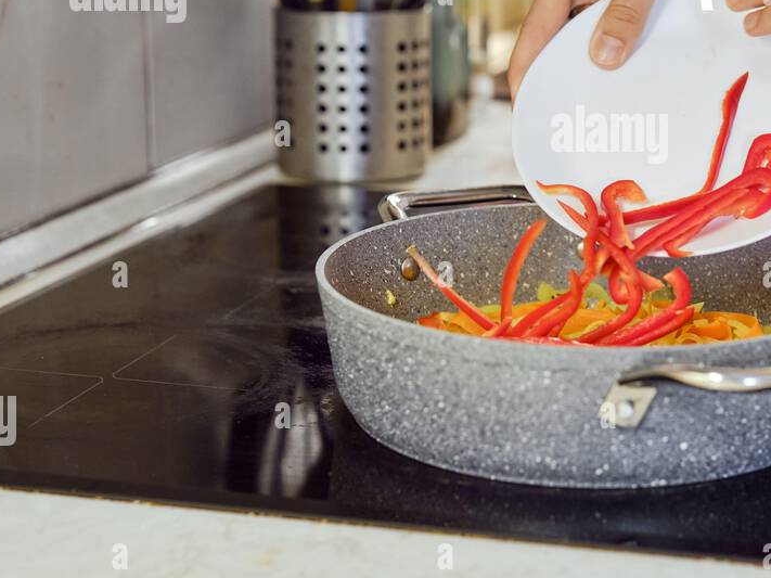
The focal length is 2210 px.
**Question:** Pick the nearer of the frying pan at (595,383) and the white plate at (684,111). Use a full sentence.
**Answer:** Checking the frying pan at (595,383) against the white plate at (684,111), the one with less depth is the frying pan.

**Question:** What would you say the width of the stainless steel utensil holder at (354,93) is? A rough figure will do. Use a full sentence.
**Answer:** The span of the stainless steel utensil holder at (354,93) from edge to edge is 0.1 m.

**Question:** please estimate depth for the stainless steel utensil holder at (354,93)
A rough figure will do. Use a full sentence.
**Answer:** The range from the camera to the stainless steel utensil holder at (354,93) is 1.6 m.

